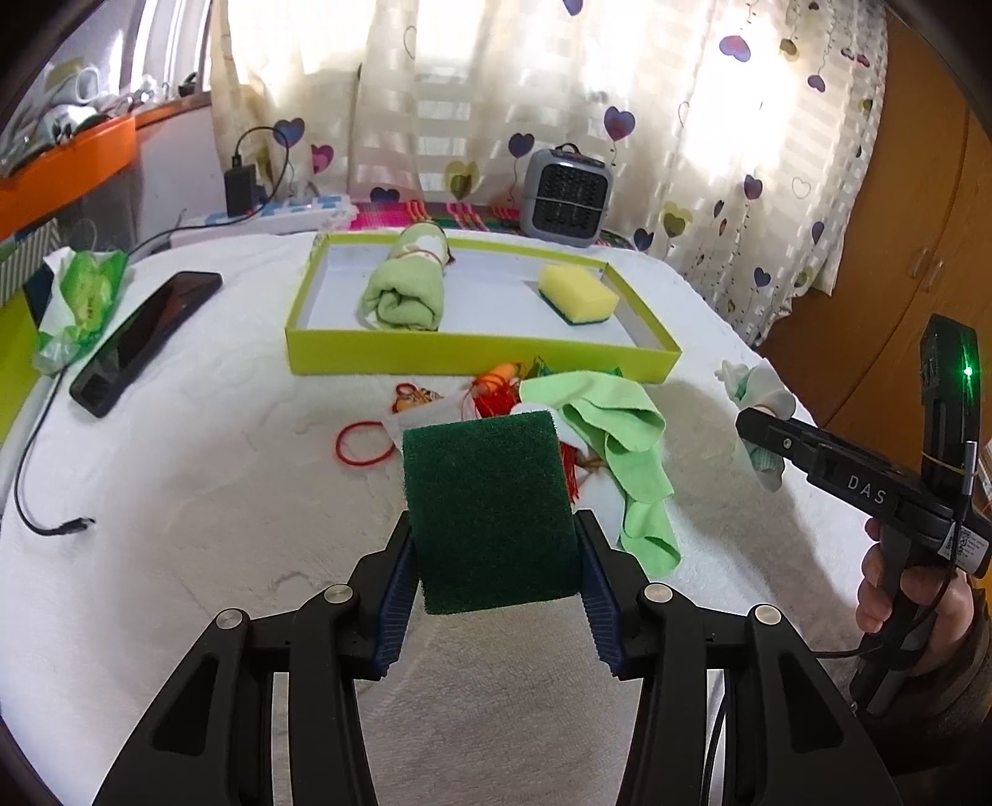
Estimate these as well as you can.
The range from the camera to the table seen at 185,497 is 14.8 centimetres.
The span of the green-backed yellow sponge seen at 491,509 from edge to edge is 4.5 centimetres.
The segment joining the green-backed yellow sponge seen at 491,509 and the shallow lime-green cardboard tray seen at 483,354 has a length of 14.5 centimetres.
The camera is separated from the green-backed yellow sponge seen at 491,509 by 10.3 centimetres.
